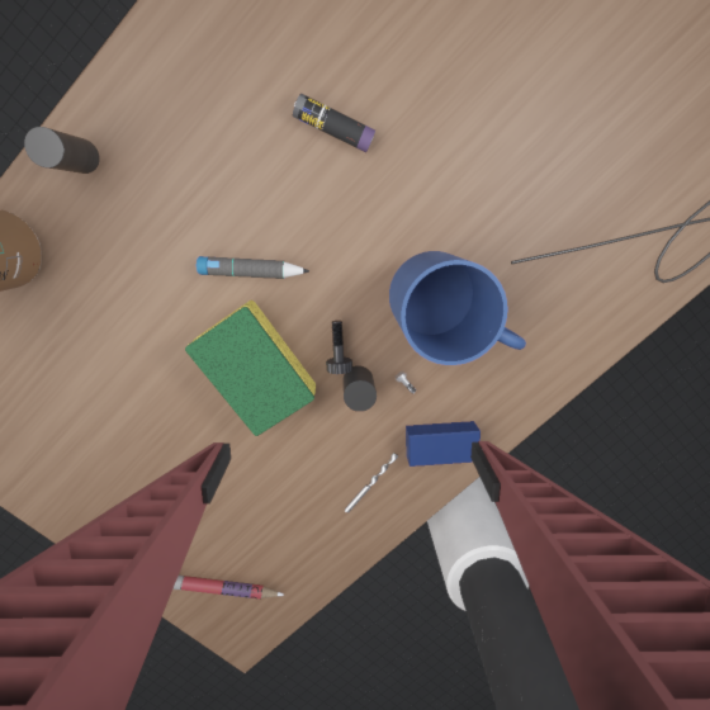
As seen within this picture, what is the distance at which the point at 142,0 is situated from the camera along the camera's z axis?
1.166 ft

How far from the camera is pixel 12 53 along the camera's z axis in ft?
3.382

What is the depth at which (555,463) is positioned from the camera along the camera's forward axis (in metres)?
1.375

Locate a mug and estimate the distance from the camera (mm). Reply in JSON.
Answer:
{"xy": [450, 308], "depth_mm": 428}

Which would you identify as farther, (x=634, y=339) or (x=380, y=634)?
(x=380, y=634)

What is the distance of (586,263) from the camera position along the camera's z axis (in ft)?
1.394

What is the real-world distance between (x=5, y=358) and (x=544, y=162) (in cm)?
51.0

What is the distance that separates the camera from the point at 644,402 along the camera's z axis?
1329 mm

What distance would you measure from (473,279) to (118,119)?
32.0 centimetres

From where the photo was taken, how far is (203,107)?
1.239ft

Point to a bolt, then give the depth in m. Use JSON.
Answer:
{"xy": [339, 358], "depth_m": 0.425}

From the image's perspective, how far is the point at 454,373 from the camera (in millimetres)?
451

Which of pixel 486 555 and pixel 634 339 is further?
pixel 486 555

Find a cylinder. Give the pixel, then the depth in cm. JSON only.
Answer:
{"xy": [359, 389], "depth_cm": 40.7}

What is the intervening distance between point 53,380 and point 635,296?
1.794ft

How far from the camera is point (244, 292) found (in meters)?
0.422

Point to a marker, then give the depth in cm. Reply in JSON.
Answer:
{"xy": [246, 268], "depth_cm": 40.0}

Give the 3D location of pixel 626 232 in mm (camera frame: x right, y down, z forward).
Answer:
(242, -109, 418)

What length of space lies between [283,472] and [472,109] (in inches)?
14.65

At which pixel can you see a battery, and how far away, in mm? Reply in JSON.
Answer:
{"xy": [332, 122], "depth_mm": 368}

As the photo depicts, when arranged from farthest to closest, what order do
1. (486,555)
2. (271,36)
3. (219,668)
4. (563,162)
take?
(219,668), (486,555), (563,162), (271,36)

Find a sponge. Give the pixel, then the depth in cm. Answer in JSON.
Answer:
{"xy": [252, 368], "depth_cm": 40.4}

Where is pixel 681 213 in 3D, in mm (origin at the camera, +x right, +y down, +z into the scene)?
(288, -125, 415)
